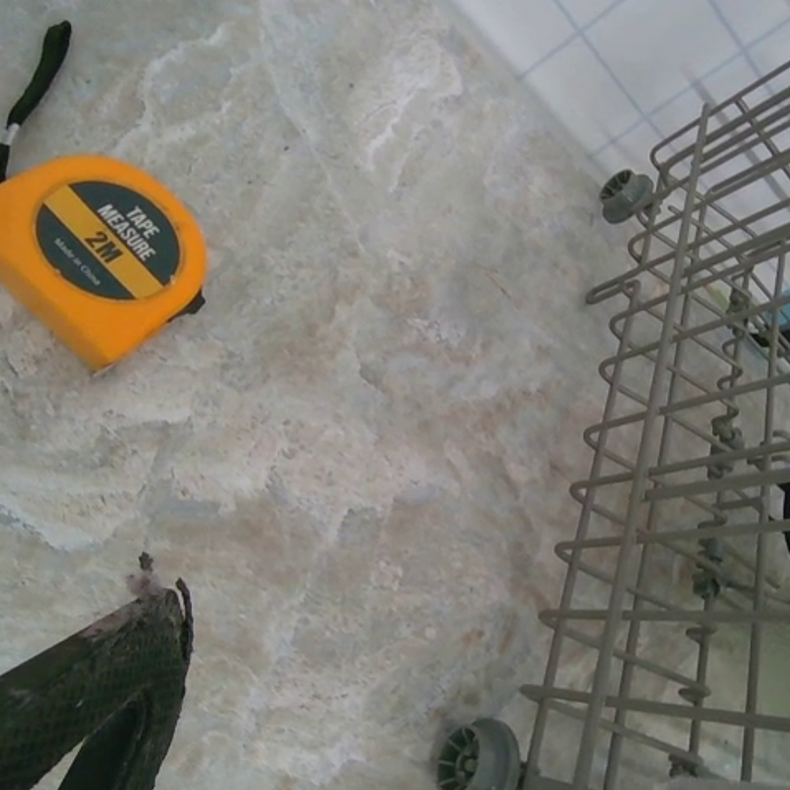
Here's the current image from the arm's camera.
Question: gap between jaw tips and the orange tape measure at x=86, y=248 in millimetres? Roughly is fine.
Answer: 182

